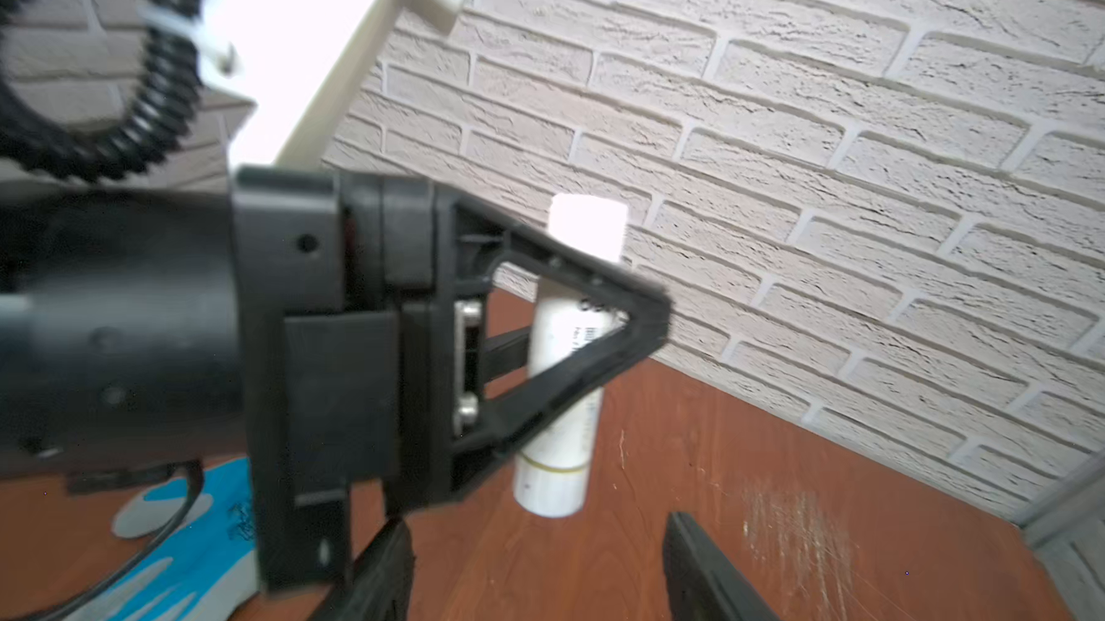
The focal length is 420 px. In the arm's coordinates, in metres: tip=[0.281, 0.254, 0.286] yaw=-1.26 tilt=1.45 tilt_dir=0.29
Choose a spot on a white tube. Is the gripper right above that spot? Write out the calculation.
White tube: at (560, 442)
Spot straight below the gripper: below the picture
Offset right in the picture ~ 0.010 m
Offset up in the picture ~ 0.034 m
Picture right, in the arm's axes = (cos(yaw), sin(yaw)) = (cos(-1.26), sin(-1.26)) = (0.306, -0.952)
Picture up, in the arm's axes = (-sin(yaw), cos(yaw)) = (0.952, 0.306)
Move = offset right * picture right + offset up * picture up = 0.010 * (0.306, -0.952) + 0.034 * (0.952, 0.306) = (0.035, 0.001) m
Goal = tip + move = (0.281, 0.254) + (0.035, 0.001) = (0.316, 0.255) m
Distance to move = sqrt(0.035**2 + 0.001**2) = 0.035 m
Lined up (within 0.02 m)? 0.035 >= 0.02, so no
